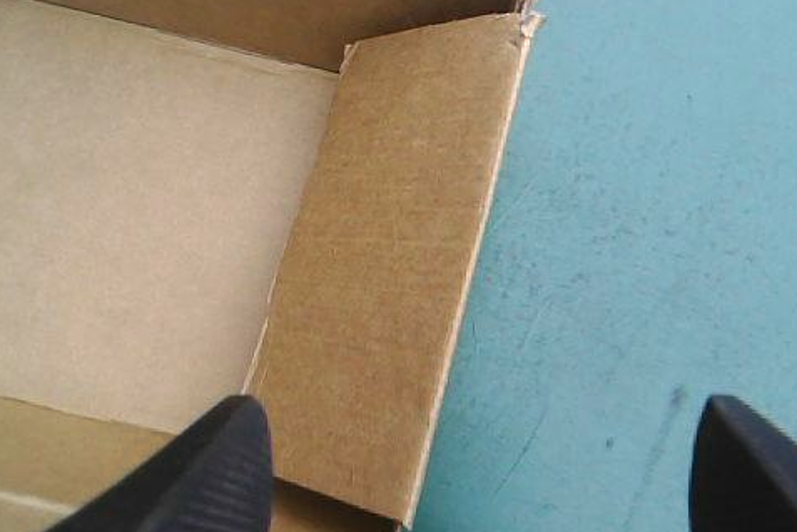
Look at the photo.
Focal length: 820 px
Quick one: lateral offset from the jaws to the box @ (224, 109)?
I'd say 117 mm to the left.
Along the approach direction, how far is the box past the fingertips?
That'd be 279 mm.
